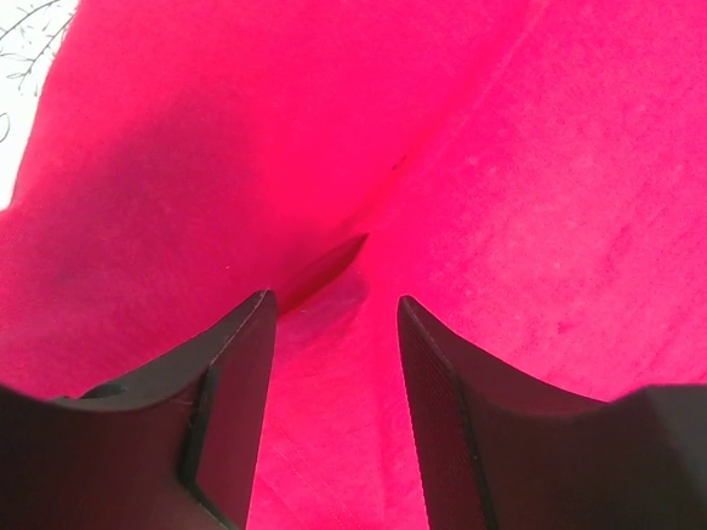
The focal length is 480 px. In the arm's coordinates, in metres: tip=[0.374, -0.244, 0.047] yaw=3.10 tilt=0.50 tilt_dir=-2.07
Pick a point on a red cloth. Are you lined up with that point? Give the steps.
Red cloth: at (512, 117)
Spot straight below the gripper: (316, 262)
Gap right in the picture ~ 0.071 m
Gap up in the picture ~ 0.050 m
Picture right, in the arm's axes = (cos(yaw), sin(yaw)) = (cos(3.10), sin(3.10)) = (-0.999, 0.042)
Picture up, in the arm's axes = (-sin(yaw), cos(yaw)) = (-0.042, -0.999)
Move = gap right * picture right + gap up * picture up = 0.071 * (-0.999, 0.042) + 0.050 * (-0.042, -0.999) = (-0.073, -0.047) m
Target = tip + move = (0.374, -0.244) + (-0.073, -0.047) = (0.301, -0.291) m
Distance to move = sqrt((-0.073)**2 + (-0.047)**2) = 0.087 m
Lined up (within 0.02 m)? 0.087 >= 0.02, so no
